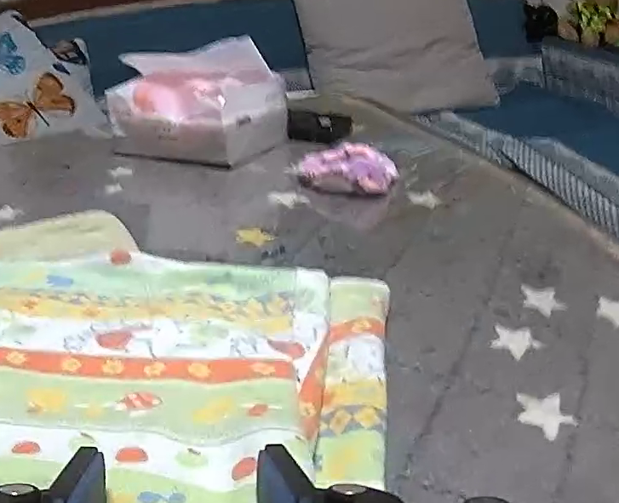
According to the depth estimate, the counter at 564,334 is 25.7 centimetres from the camera.
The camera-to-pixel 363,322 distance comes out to 24.2 centimetres.
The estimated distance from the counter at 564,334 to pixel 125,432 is 18.4 centimetres.
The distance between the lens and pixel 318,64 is 186.4 centimetres.
